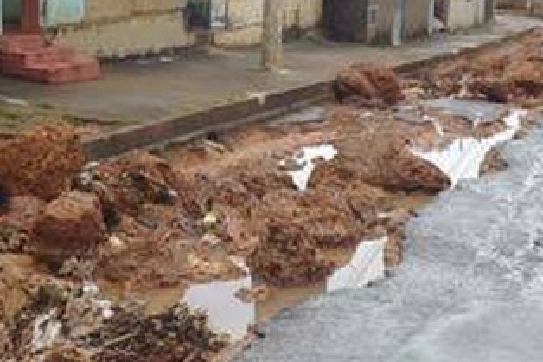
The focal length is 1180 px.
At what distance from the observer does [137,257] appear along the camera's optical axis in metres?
8.67

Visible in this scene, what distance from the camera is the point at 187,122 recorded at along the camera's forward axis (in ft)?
46.8

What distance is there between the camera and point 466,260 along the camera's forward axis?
9023mm

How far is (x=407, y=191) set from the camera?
38.3 feet

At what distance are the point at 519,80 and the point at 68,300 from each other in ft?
47.1

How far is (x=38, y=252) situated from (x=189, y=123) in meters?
5.88

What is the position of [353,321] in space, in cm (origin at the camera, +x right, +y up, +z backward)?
(52, -89, -745)

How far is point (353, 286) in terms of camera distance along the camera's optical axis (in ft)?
27.2

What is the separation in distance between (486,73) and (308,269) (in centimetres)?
1443

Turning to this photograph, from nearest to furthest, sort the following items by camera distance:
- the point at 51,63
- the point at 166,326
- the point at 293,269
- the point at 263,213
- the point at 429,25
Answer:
the point at 166,326 < the point at 293,269 < the point at 263,213 < the point at 51,63 < the point at 429,25

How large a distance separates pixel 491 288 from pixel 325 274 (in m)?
1.20

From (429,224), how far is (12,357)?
4663mm

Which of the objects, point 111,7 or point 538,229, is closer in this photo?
point 538,229

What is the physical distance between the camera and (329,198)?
412 inches

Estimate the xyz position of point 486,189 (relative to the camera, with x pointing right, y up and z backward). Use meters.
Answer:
(2.17, -0.09, -11.88)

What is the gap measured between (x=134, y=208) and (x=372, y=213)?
210cm

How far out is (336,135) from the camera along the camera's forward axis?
15.1 meters

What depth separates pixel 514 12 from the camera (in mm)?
53338

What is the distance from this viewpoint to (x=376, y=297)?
797 cm

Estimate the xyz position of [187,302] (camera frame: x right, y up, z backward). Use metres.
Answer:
(-0.56, -0.81, -7.87)

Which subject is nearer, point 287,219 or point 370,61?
point 287,219

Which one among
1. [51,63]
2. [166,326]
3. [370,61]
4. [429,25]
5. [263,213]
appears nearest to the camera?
[166,326]

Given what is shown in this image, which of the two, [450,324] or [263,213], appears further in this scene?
[263,213]
